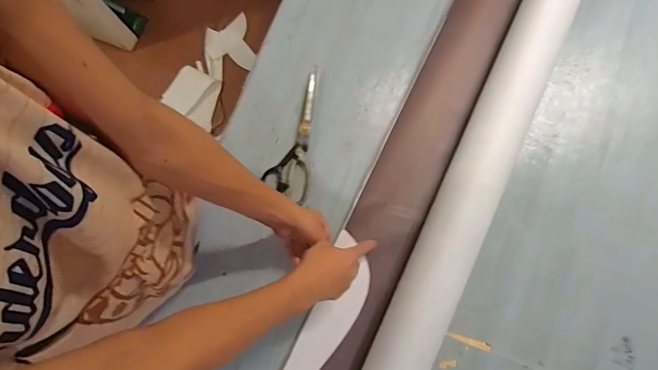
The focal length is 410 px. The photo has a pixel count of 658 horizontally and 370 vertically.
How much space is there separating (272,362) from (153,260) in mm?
269

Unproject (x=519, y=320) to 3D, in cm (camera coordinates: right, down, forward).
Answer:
(31.0, 22.0, 66.4)

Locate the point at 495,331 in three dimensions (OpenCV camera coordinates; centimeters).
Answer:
(26.8, 23.7, 65.8)

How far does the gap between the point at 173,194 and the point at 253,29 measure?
3.851 ft

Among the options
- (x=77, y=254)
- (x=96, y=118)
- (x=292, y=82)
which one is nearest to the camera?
(x=96, y=118)

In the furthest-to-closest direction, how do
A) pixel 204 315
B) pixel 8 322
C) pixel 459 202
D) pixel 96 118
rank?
pixel 459 202 > pixel 204 315 > pixel 96 118 > pixel 8 322

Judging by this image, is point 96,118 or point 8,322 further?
point 96,118

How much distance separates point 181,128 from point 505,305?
0.571 metres

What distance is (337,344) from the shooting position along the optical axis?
0.659 metres

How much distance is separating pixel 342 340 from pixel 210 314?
1.032ft

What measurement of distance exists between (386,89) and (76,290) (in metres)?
0.560

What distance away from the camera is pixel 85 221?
328mm

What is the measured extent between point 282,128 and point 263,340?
360mm

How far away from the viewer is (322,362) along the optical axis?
65.6 cm

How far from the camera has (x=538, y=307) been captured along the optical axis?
2.193 feet

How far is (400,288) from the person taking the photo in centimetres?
67.4

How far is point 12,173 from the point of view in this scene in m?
0.263

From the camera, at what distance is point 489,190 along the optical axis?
652 millimetres

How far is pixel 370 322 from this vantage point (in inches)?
26.50

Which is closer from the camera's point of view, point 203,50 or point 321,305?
point 321,305

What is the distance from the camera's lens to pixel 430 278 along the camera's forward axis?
664 millimetres

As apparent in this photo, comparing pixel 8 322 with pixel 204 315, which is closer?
pixel 8 322

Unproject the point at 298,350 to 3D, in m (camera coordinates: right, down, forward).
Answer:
(-0.049, 0.269, 0.663)
